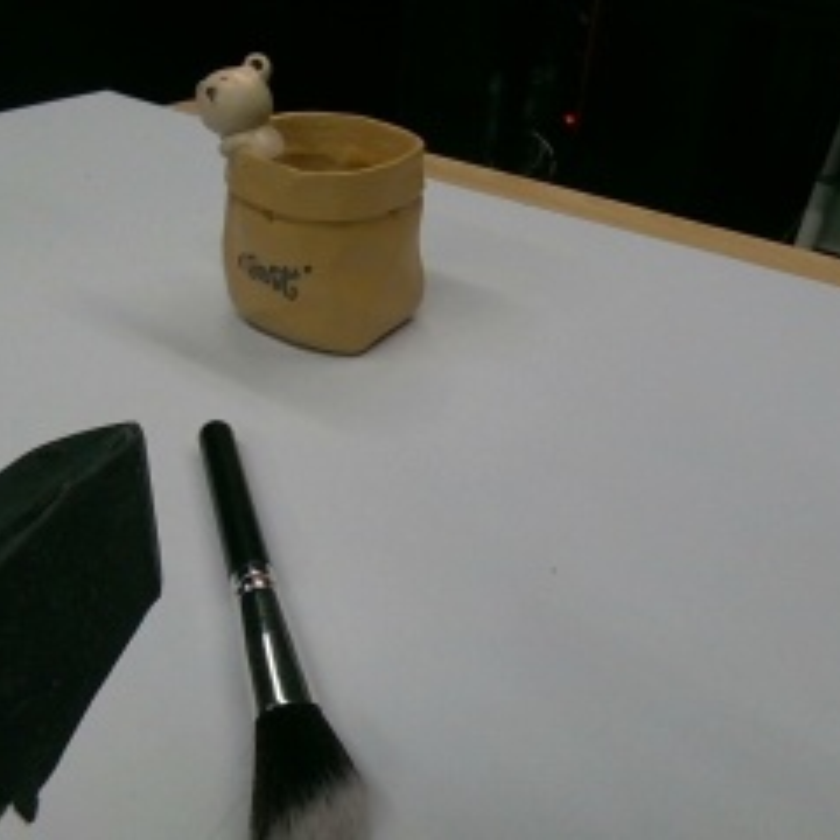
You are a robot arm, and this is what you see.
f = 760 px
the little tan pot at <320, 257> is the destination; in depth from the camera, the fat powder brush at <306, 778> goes farther
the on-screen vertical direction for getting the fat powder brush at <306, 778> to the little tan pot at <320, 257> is up
